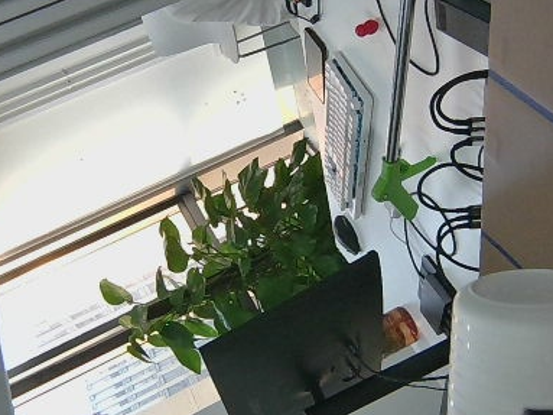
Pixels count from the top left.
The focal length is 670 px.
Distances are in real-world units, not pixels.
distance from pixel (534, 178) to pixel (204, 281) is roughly 246 cm
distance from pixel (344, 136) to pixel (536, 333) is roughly 104 cm
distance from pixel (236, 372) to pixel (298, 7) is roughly 68 cm
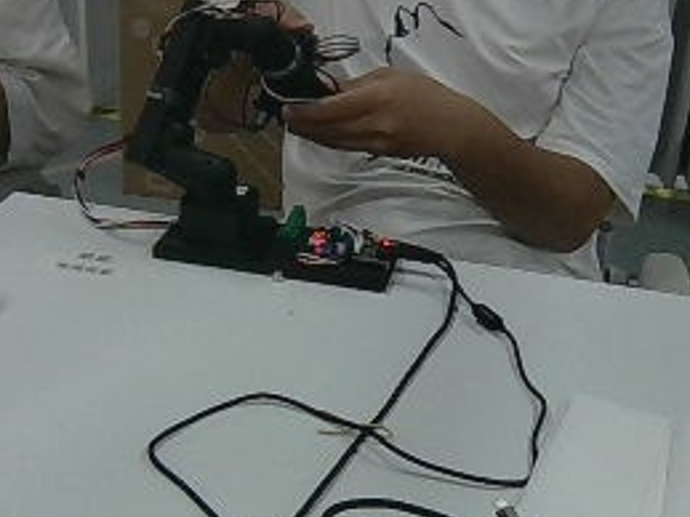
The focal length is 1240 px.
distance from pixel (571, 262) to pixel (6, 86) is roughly 65 cm
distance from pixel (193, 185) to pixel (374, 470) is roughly 36 cm
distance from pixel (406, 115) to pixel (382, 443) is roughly 52 cm
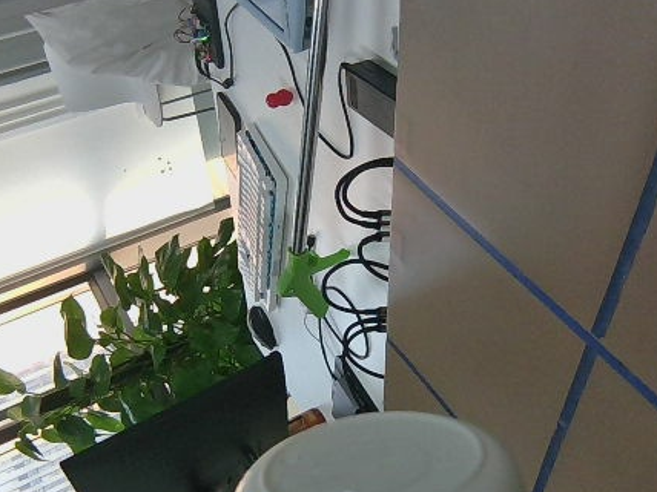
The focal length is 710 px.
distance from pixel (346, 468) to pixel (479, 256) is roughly 43 cm
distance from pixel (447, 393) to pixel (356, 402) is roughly 45 cm
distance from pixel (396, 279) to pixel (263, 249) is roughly 57 cm
